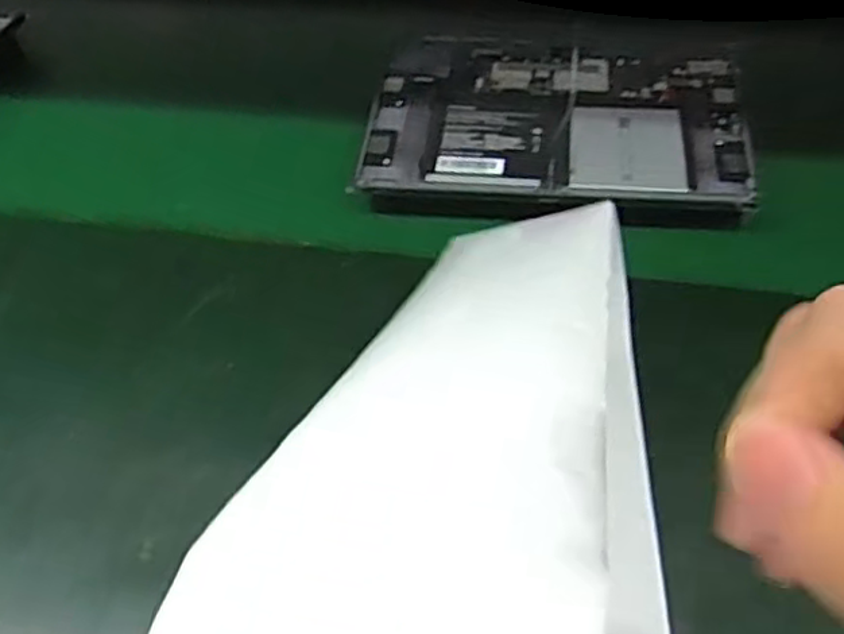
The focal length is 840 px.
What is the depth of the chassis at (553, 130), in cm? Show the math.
Opposite edges: (367, 122), (752, 140)
Physical size ≈ 26.5 cm
Size in pixels = √((752 − 367)² + (140 − 122)²) = 385 px
Depth = focal length × physical size / size in pixels = 840 × 26.5 / 385 = 57.8 cm
